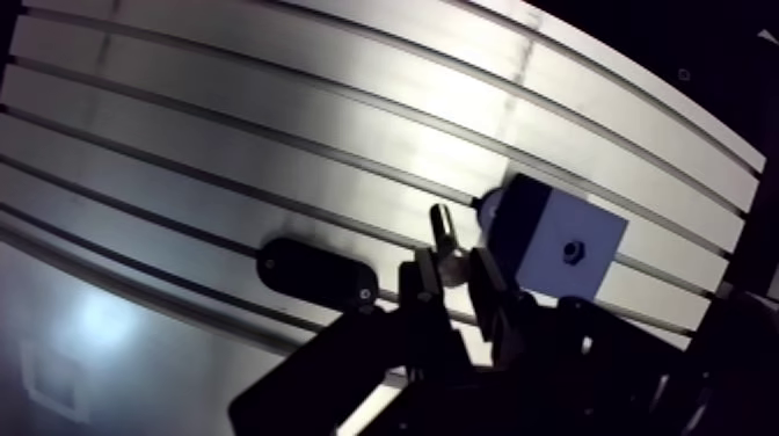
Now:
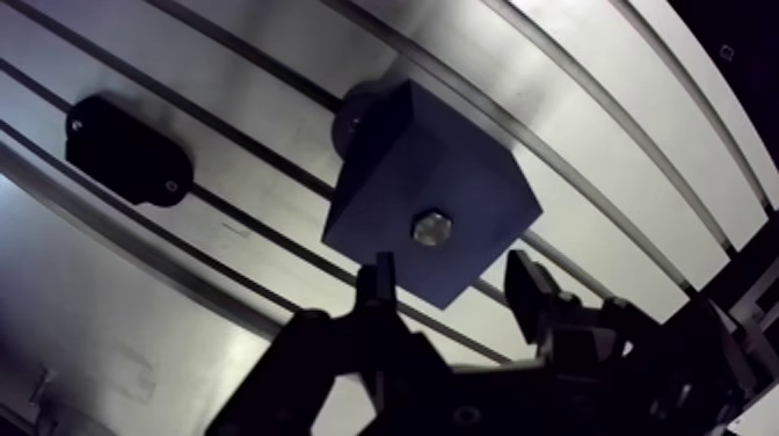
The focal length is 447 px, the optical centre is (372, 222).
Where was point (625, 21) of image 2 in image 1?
[627, 92]
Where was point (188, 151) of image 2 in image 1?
[370, 265]
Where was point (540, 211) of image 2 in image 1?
[627, 222]
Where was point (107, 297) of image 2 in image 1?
hidden
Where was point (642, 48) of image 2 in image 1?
[642, 105]
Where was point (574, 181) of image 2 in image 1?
[628, 207]
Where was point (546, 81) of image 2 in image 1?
[595, 148]
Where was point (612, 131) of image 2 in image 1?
[641, 165]
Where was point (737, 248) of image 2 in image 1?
[746, 210]
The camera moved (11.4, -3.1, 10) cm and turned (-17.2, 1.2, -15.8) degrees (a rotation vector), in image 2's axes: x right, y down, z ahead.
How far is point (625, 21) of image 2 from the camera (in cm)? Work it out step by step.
In image 1: (627, 92)
Lens distortion: too large to triangulate
Depth ≈ 20.3 cm
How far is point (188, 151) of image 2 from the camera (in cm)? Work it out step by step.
In image 1: (370, 265)
Lens distortion: too large to triangulate
Depth ≈ 26.4 cm
